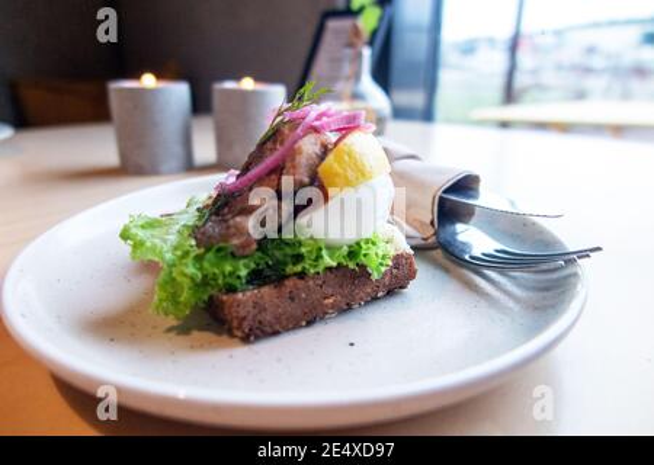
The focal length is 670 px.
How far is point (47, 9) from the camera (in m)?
0.382
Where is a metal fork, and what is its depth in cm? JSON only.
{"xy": [491, 249], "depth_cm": 30.6}
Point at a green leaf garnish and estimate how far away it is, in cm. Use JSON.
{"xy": [231, 269], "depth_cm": 25.7}
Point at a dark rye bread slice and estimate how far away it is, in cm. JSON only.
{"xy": [307, 298], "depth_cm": 26.7}
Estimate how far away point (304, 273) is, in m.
0.271
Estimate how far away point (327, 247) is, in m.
0.278
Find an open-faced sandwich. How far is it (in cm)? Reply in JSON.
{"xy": [284, 228], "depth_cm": 27.2}
